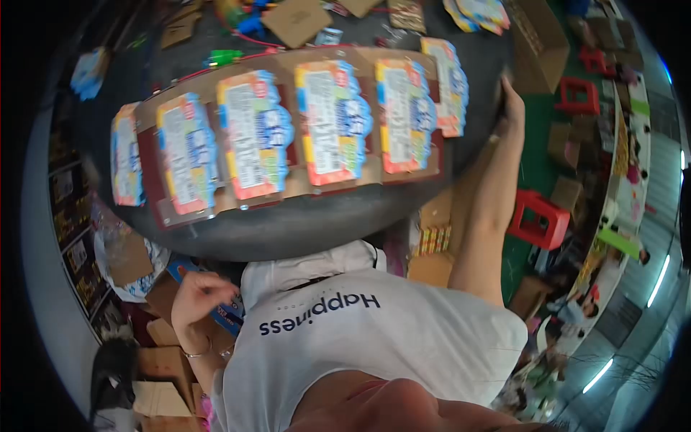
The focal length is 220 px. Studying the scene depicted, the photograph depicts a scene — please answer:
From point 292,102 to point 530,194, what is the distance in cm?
166.2

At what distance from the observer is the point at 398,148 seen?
0.271m

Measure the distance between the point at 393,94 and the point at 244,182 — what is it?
20.8cm

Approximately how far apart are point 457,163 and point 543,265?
8.035 feet

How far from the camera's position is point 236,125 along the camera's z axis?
20.6cm

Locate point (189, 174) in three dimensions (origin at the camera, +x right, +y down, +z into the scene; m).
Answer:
(-0.209, -0.053, 0.207)

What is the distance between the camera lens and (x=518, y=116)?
32.4 centimetres

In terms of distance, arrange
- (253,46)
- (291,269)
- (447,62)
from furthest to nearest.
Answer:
(291,269)
(447,62)
(253,46)

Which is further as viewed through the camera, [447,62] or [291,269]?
[291,269]

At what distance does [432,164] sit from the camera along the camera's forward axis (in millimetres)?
291

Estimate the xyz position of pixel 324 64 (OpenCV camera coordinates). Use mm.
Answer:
(-42, -176, 207)

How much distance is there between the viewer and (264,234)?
326 millimetres

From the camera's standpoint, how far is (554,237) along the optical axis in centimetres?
112.6

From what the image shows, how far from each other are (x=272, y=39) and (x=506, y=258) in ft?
7.706

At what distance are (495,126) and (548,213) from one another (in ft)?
4.282

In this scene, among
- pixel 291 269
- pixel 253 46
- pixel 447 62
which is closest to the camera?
pixel 253 46

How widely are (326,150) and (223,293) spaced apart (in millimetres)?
259

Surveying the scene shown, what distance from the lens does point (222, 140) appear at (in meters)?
0.207

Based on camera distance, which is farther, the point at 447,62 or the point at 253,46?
the point at 447,62

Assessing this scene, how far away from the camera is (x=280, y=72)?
198mm

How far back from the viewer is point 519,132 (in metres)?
0.330

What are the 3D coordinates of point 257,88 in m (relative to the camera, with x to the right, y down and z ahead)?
(-0.116, -0.144, 0.196)
